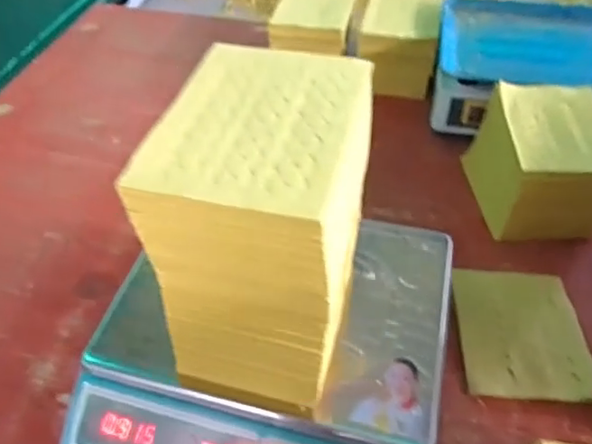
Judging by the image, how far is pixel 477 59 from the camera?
807 millimetres

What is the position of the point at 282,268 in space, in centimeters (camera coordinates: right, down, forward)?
(-0.8, 2.7, 32.4)

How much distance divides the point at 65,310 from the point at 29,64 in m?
0.582

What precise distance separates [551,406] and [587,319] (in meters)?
0.129

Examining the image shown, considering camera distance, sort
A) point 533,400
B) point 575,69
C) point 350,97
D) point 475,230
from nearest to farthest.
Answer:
point 350,97 < point 533,400 < point 475,230 < point 575,69

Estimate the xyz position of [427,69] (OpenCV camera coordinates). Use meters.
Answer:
(0.201, -0.234, 0.860)

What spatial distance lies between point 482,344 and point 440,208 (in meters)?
0.197

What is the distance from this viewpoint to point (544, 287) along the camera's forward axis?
2.089 feet

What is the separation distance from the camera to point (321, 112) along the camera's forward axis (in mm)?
348

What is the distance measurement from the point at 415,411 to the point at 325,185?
22.7 cm

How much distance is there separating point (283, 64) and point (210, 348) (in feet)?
0.714

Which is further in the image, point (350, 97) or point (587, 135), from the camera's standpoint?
point (587, 135)

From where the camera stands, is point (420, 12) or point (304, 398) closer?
point (304, 398)

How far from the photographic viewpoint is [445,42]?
797 mm

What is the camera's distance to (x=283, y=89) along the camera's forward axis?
0.365 m

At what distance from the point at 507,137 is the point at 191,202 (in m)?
0.470

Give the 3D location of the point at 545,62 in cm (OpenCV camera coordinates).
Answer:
(35.3, -22.7, 80.6)

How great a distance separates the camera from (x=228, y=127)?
34.1cm

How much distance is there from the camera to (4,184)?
756mm

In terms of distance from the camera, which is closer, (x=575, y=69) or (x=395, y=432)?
(x=395, y=432)

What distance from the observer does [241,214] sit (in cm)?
29.5

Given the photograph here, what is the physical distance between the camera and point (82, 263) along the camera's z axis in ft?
2.165

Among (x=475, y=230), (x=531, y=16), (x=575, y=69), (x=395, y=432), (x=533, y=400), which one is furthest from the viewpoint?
(x=531, y=16)
